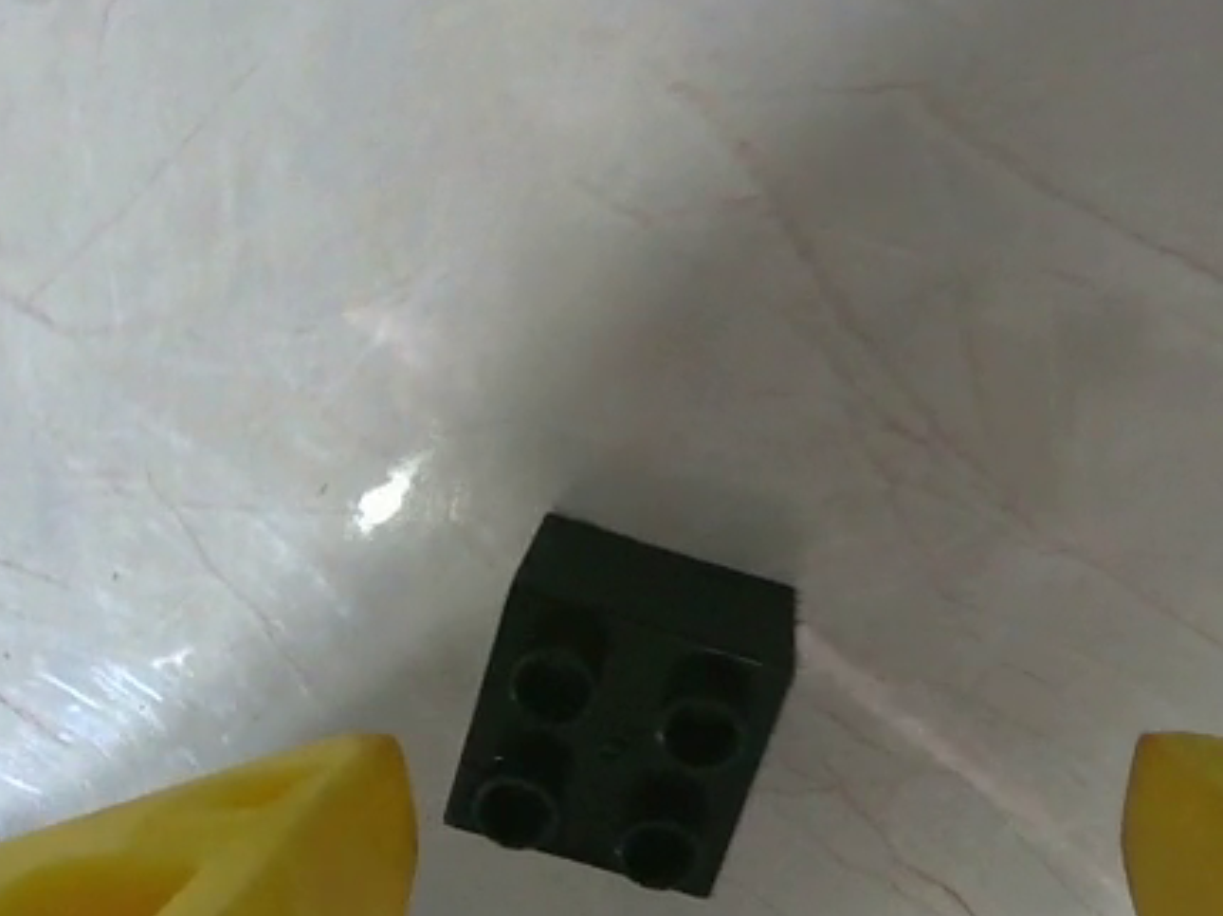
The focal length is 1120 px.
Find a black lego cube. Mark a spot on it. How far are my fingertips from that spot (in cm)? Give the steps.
Where the fingertips would meet: at (766, 796), depth ≈ 9.3 cm
Black lego cube: at (638, 675), depth ≈ 11.9 cm
Ahead = object depth - fingertip depth = 11.9 - 9.3 = 2.6 cm
Right of the fingertips ≈ -1.3 cm
Down from the fingertips ≈ -0.3 cm
Straight-line distance = √(ahead² + right² + down²) = √(2.6² + (-1.3)² + (-0.3)²) = 2.9 cm
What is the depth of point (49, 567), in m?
0.138
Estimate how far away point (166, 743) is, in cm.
14.4
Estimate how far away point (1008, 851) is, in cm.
14.6
